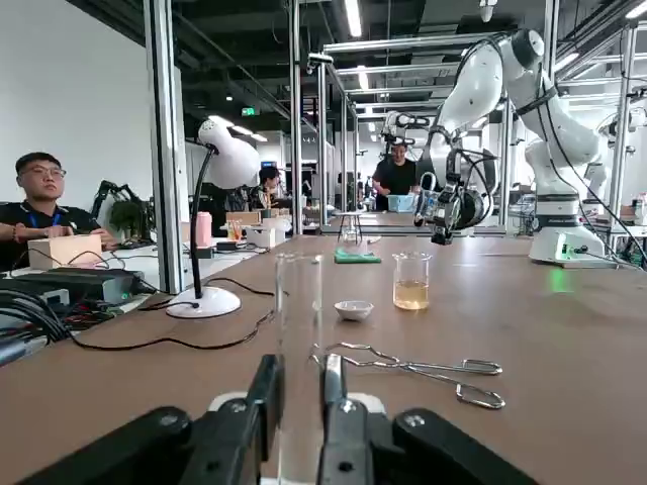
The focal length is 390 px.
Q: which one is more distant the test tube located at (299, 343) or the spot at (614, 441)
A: spot at (614, 441)
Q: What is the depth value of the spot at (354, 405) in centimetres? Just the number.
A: 10.7
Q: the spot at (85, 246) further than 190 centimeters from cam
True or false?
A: false
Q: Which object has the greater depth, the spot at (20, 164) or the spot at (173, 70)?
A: spot at (20, 164)
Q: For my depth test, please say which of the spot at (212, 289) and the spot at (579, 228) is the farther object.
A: spot at (579, 228)
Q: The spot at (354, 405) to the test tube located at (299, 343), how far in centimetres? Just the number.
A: 3.9
